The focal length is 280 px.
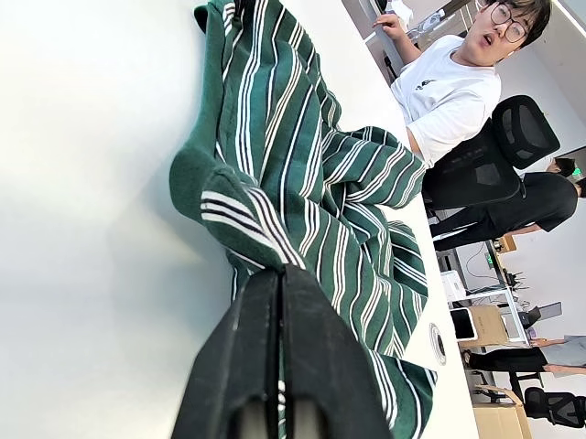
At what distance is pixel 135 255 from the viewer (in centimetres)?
11.7

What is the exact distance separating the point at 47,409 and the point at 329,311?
9.4cm

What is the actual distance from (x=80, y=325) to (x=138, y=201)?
0.178 ft

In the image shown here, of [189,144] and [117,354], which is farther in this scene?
[189,144]

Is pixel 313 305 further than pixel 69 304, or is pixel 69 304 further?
pixel 69 304

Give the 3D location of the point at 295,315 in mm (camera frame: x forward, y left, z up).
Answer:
(66, -1, -18)

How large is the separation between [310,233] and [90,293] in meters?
0.116

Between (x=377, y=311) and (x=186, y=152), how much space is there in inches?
6.76

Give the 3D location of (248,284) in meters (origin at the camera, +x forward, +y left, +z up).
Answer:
(0.079, 0.012, -0.013)

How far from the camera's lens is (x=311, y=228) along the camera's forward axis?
0.177 metres

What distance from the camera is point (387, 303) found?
223 mm

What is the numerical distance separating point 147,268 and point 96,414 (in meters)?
0.054

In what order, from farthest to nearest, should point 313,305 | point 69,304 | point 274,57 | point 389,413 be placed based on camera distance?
point 274,57 → point 389,413 → point 69,304 → point 313,305

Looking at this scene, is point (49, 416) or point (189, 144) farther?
point (189, 144)

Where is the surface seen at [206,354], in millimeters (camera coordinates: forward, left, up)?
(62, 19, -26)

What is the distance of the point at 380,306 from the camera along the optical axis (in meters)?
0.216

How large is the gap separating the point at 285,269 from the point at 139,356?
0.073 meters

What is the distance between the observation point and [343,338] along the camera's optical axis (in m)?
0.064

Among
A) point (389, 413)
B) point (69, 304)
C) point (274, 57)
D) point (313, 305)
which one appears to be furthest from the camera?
point (274, 57)

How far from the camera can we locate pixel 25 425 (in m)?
0.079

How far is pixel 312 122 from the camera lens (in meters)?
0.213

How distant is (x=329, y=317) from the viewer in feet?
0.221

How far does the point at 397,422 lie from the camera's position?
0.486 feet
